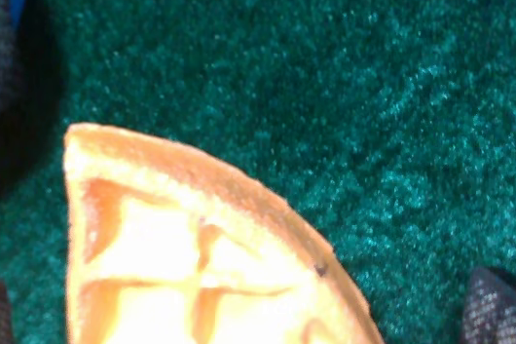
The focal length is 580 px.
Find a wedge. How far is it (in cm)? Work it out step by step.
Position in the image: (195, 299)
Edge pixels: (68, 259), (337, 259)
Span in the image = 337 − 68 = 269 px
True span ≈ 6.0 cm
Distance from the camera = focal length × true span ÷ span in the image = 580 × 6.0 ÷ 269 = 12.9 cm
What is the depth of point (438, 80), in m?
0.153
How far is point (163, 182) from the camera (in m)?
0.121
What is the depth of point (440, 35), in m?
0.152
